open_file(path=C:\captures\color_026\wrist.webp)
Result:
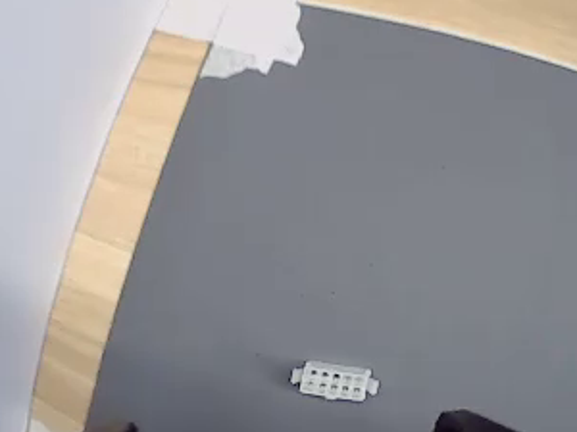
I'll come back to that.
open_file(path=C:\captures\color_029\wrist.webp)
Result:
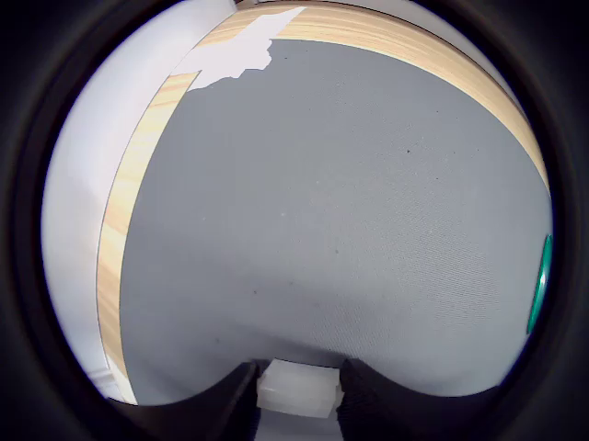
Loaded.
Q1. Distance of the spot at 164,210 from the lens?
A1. approximately 99 millimeters

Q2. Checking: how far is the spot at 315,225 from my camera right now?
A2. approximately 89 millimeters

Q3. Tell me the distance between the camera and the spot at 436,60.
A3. approximately 93 millimeters

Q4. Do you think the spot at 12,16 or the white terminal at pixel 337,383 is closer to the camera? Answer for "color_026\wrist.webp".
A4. the spot at 12,16

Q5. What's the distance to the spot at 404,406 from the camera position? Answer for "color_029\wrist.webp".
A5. approximately 36 millimeters

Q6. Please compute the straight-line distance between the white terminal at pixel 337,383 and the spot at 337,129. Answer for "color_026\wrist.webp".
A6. approximately 104 millimeters

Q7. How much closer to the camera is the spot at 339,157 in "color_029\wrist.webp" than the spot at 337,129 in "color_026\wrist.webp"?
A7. 132 millimeters

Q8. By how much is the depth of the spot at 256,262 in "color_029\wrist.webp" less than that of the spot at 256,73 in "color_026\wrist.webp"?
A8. 145 millimeters

